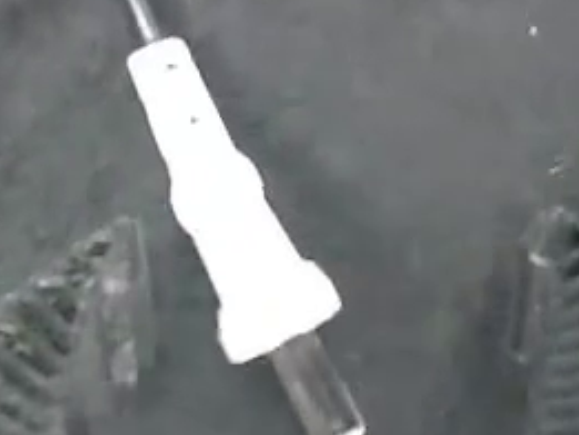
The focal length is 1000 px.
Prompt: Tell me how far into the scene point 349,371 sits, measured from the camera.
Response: Its depth is about 14.3 cm.

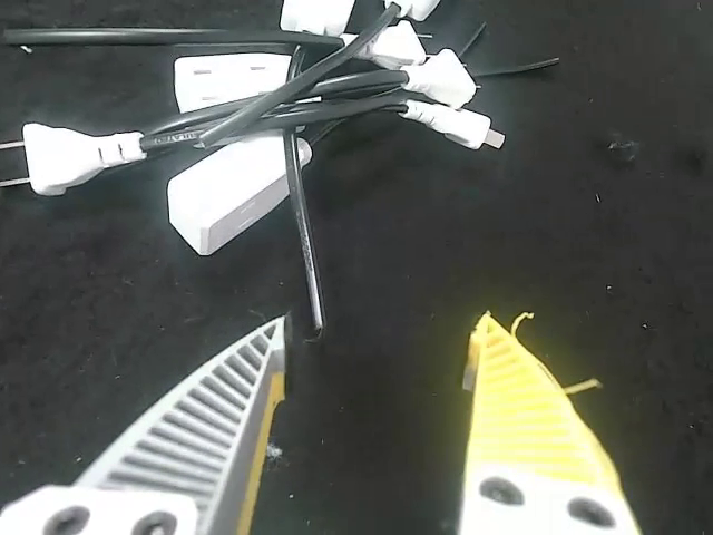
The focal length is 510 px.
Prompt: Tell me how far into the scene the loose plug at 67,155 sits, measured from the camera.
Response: Its depth is about 17.5 cm.

